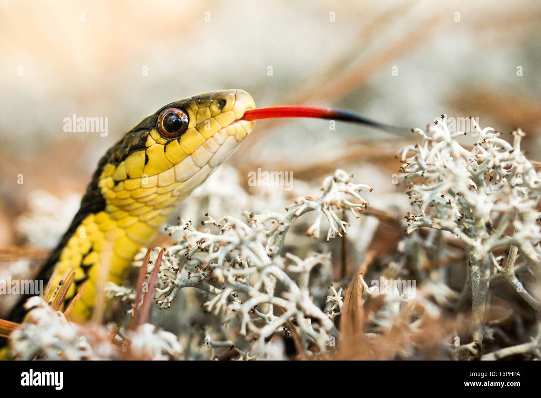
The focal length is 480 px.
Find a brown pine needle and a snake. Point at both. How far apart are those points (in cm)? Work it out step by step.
Brown pine needle: pixel (353, 306), depth: about 5.4 cm
Snake: pixel (154, 186), depth: about 7.3 cm
Difference across the image: about 3.1 cm
Depth difference = 7.3 - 5.4 = 1.9 cm
Straight-line distance = sqrt(difference across the image^2 + depth difference^2) = sqrt(3.1^2 + 1.9^2) = 3.6 cm
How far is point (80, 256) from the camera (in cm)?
7.6
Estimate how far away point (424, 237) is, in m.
0.077
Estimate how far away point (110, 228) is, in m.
0.078
